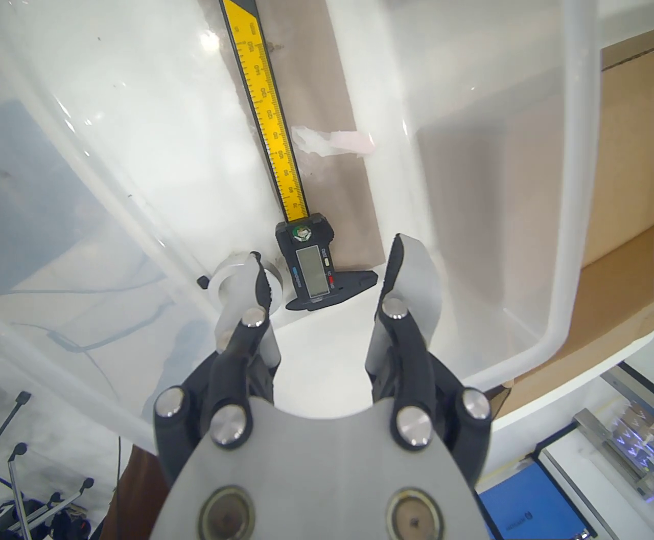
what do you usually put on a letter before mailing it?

a postage stamp

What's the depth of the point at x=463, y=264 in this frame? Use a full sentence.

The z-distance from the camera to the point at x=463, y=264 is 6.3 in.

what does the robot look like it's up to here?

reaching into a bin to pick up a tool

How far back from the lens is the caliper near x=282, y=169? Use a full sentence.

The camera sees the caliper near x=282, y=169 at a depth of 5.4 in.

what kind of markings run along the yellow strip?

ruler-style graduations and numbers

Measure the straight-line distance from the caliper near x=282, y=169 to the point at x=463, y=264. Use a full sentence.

The segment joining the caliper near x=282, y=169 and the point at x=463, y=264 has a length of 5.1 in.

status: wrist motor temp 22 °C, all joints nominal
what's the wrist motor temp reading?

The wrist motor is at 22 °C.

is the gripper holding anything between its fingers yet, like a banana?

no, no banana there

